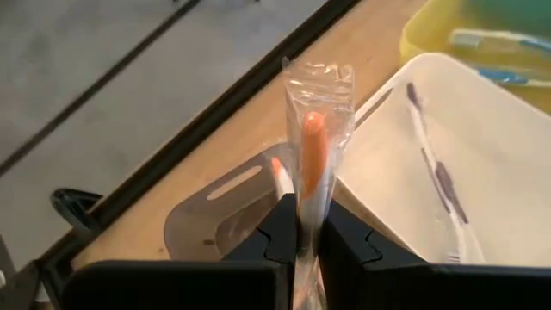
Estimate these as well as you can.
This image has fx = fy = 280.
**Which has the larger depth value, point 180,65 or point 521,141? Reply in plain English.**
Probably point 180,65.

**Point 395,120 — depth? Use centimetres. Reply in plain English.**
Looks like 28.1 cm.

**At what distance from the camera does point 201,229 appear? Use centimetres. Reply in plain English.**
That's 28.4 cm.

